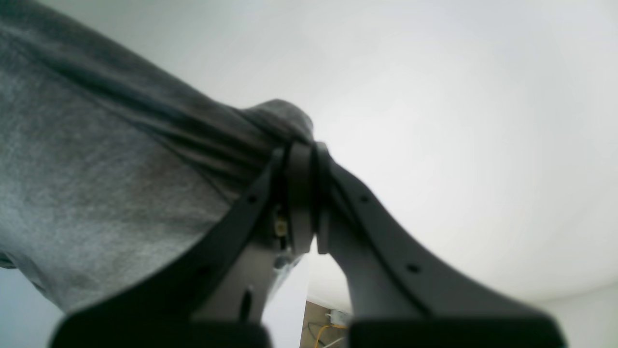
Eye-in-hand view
What is the distance between the camera and the point at (221,241)? Report lengths in centimeters. Format: JSON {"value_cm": 6.8}
How far is it from the point at (221,241) over to the point at (501,126)? Report lengths in centimeters. Format: JSON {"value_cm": 58.8}
How much distance separates the camera from the point at (523,93)? Report lengths in centimeters. Format: JSON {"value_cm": 45.4}
How far away does the point at (444,137) sit from the point where this was shot? Report lengths in centimeters. Format: JSON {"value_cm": 51.5}
Does the point at (517,138) fall at a range of less than 70 centimetres from the camera? Format: JSON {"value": true}
Quick check: how far is the point at (444,137) from the point at (523,93)? Report lengths in centimeters. Format: JSON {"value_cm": 14.1}
Which is at a greater distance from the camera, the point at (425,26) or the point at (501,126)? Format: JSON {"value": "point at (501,126)"}
the depth at the point at (442,89)? Report lengths in centimeters. Format: JSON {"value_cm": 45.0}
